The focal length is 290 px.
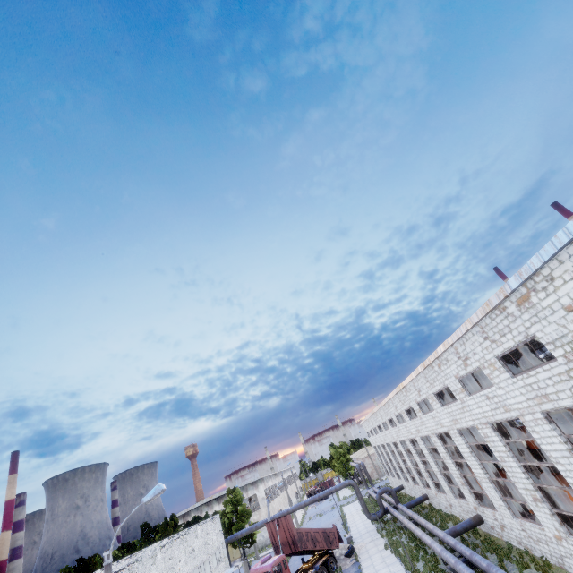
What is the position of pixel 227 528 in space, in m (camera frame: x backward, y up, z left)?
(-37.28, -31.51, 7.63)

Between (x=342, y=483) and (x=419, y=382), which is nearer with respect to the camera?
(x=419, y=382)

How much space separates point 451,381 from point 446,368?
90 centimetres

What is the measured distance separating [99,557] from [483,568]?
53812mm

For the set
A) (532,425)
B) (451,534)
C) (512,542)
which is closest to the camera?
(532,425)

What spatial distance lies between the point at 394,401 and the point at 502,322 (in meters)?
21.7

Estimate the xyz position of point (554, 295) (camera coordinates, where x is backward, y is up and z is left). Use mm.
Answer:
(-9391, -279, -8789)

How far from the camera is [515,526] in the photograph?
1716cm

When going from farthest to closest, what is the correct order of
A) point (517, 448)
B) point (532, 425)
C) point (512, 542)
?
point (512, 542) → point (517, 448) → point (532, 425)

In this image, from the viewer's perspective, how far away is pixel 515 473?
15.1m

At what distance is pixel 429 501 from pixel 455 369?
2595 centimetres

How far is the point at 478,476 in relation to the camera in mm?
19125

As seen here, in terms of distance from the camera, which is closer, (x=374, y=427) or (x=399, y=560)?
(x=399, y=560)

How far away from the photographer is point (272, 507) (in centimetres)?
5616

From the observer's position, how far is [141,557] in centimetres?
2005

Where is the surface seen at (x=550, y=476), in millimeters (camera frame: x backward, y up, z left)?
(-17984, -11943, -16551)

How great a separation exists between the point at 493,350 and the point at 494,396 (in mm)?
2950

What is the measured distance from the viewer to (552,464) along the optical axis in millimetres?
12531

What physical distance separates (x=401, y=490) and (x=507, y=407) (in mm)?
38026

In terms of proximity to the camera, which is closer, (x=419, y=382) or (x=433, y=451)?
(x=419, y=382)

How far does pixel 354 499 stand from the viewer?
54.4 metres

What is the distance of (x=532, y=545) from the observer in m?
16.2

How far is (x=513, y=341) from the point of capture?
38.7 feet
